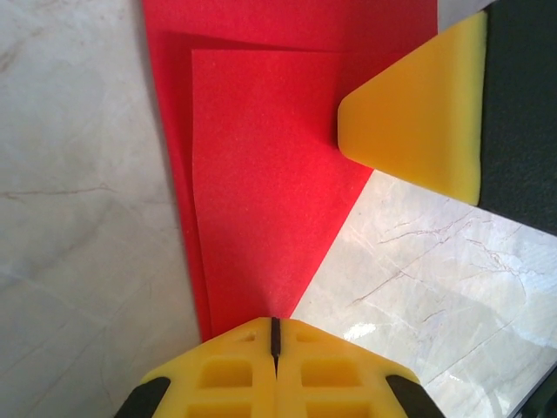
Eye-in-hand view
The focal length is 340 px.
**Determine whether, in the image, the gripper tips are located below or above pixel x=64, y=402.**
Above.

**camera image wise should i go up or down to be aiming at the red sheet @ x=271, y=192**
Up.

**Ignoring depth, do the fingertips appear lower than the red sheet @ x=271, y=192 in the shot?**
Yes.

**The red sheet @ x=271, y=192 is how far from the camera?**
85 mm.

